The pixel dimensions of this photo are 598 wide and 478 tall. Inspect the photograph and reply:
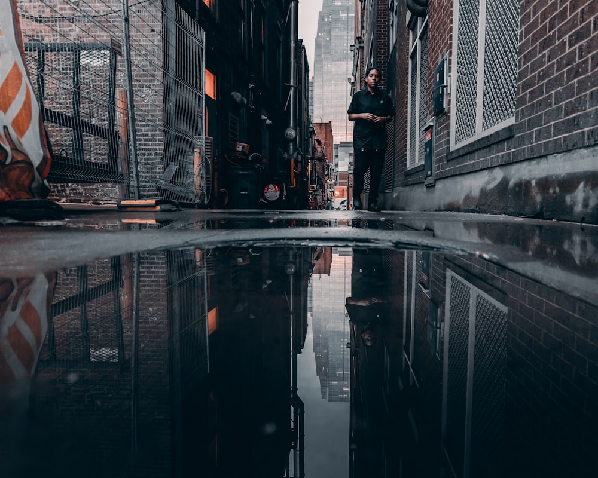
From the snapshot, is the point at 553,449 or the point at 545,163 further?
the point at 545,163

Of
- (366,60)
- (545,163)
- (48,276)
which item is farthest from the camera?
(366,60)

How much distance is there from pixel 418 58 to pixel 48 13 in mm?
5601

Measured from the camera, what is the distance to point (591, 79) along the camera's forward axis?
207 cm

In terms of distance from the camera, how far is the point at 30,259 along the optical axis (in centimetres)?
116

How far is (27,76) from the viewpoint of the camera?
2678 mm

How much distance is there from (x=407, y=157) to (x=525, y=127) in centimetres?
508

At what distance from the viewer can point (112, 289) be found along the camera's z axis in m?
0.85

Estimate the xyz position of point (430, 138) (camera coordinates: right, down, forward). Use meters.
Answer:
(1.75, -1.33, 5.62)

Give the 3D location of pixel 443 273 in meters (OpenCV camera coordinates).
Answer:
(0.35, 0.08, 1.02)

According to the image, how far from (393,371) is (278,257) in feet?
2.67

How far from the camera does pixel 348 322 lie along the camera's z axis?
2.14ft

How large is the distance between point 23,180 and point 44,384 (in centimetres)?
276

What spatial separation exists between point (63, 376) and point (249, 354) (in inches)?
7.8

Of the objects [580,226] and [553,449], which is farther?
[580,226]

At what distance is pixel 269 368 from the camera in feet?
1.57

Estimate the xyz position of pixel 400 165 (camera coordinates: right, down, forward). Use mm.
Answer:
(2025, -1467, 8391)

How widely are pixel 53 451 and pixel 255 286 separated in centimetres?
57

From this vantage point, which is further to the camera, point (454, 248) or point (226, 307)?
point (454, 248)

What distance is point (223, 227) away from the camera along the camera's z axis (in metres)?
2.19

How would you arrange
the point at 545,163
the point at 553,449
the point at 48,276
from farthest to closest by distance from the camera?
1. the point at 545,163
2. the point at 48,276
3. the point at 553,449

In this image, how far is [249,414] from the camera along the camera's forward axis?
384 mm

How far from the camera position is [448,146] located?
16.0ft
